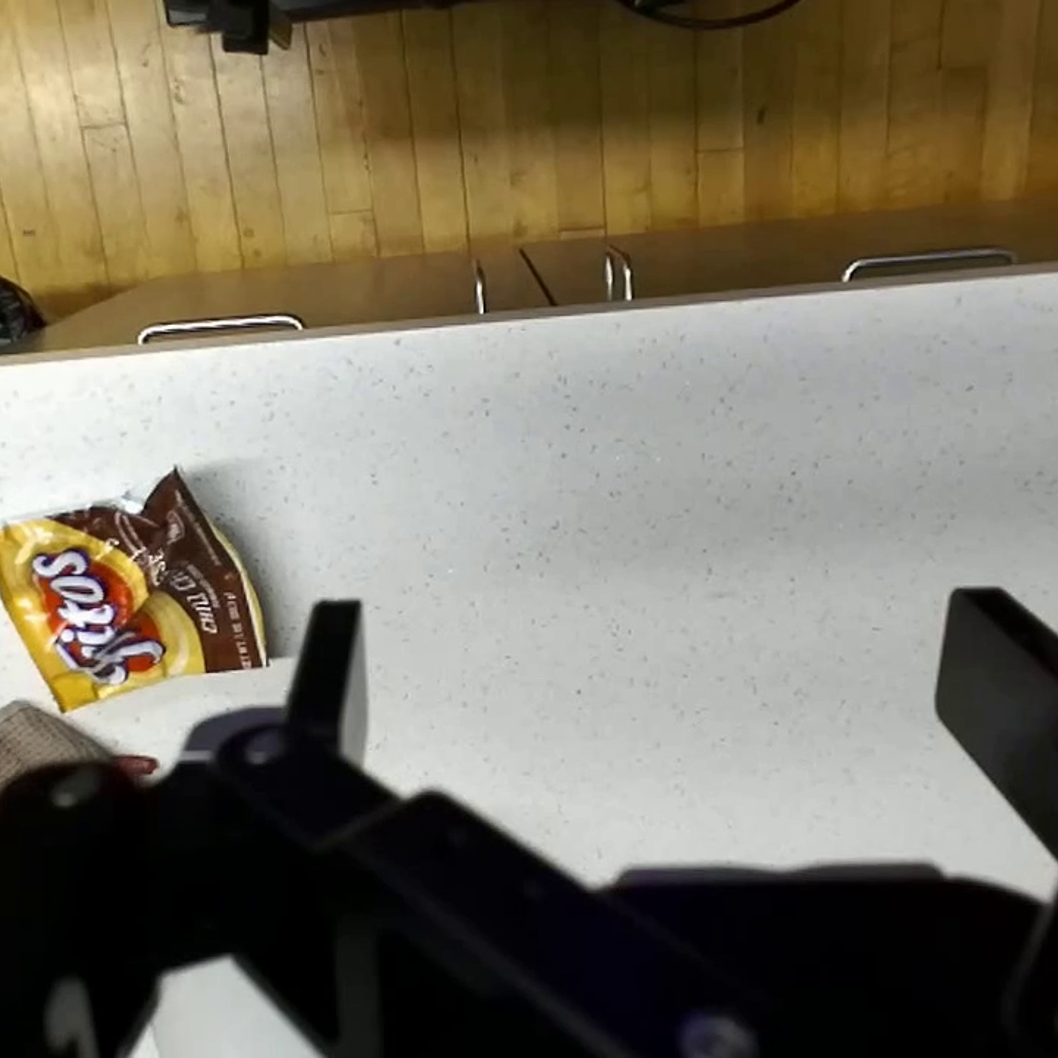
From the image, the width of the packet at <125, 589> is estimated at 11.9 centimetres.
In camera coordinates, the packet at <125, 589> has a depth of 54.6 centimetres.
